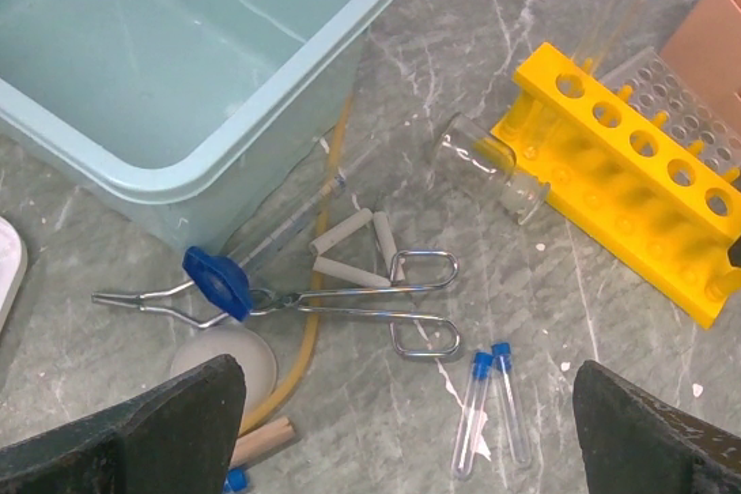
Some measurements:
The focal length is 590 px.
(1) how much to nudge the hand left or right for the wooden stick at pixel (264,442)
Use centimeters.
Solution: Approximately 10 centimeters to the left.
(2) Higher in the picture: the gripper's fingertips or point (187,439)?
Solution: In the picture, the gripper's fingertips appear higher than point (187,439).
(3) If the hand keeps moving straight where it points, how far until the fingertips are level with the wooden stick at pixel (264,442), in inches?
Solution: The wooden stick at pixel (264,442): 3 inches.
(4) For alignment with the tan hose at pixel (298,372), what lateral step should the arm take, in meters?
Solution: 0.08 meters to the left, roughly.
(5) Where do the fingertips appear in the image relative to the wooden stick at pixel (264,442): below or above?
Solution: In the image, the fingertips are above the wooden stick at pixel (264,442).
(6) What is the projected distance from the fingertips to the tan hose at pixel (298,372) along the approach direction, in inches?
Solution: Around 5 inches forward.
